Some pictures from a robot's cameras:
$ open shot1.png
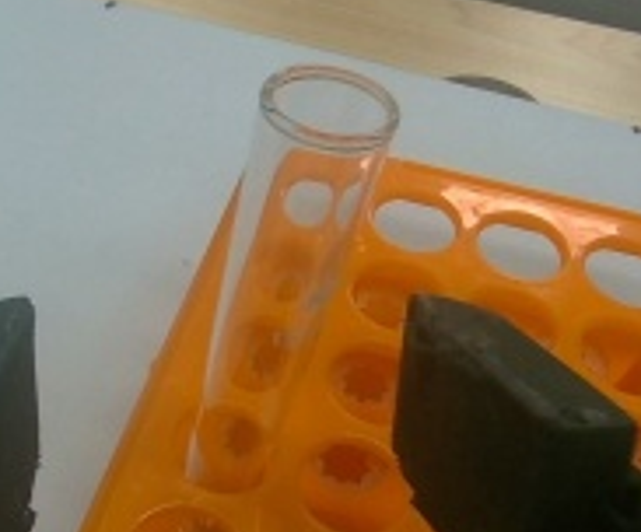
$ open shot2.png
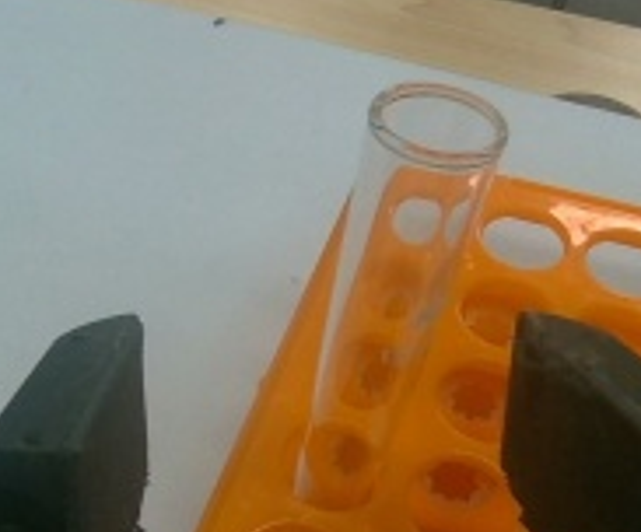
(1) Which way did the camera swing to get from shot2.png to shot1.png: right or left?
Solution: right
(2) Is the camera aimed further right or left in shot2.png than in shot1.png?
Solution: left
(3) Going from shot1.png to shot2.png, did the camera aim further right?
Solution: no
